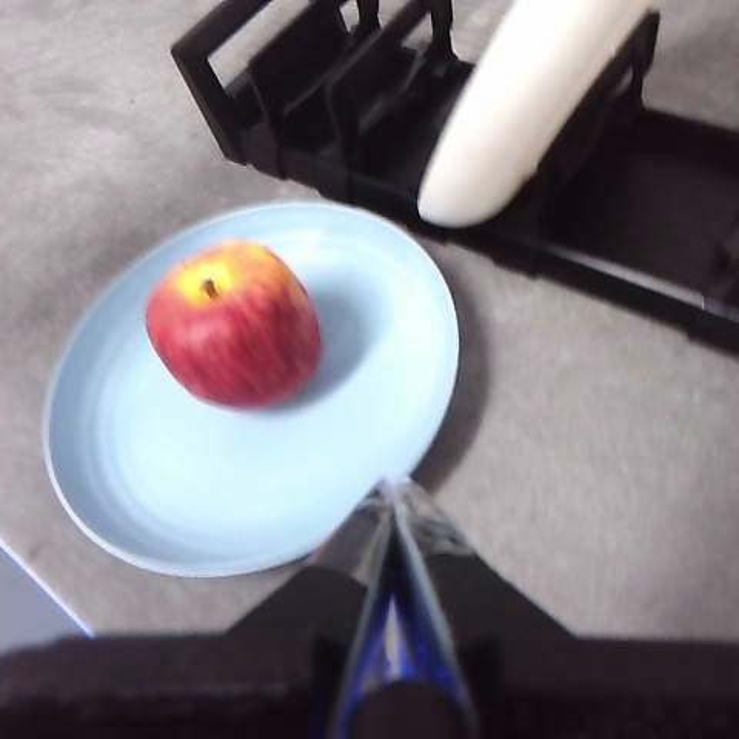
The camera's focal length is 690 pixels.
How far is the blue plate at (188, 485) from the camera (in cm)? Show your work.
Physical span ≈ 19.6 cm
Edge pixels: (77, 521), (422, 250)
Apparent span = √((422 - 77)² + (521 - 250)²) = 439 px
Depth = focal length × physical span / apparent span = 690 × 19.6 / 439 = 30.8 cm
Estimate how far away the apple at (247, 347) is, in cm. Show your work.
Physical span ≈ 7.3 cm
Edge pixels: (191, 257), (280, 400)
Apparent span = √((280 - 191)² + (400 - 257)²) = 168 px
Depth = focal length × physical span / apparent span = 690 × 7.3 / 168 = 30.0 cm
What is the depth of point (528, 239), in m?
0.326
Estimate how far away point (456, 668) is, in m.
0.075
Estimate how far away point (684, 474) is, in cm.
28.0
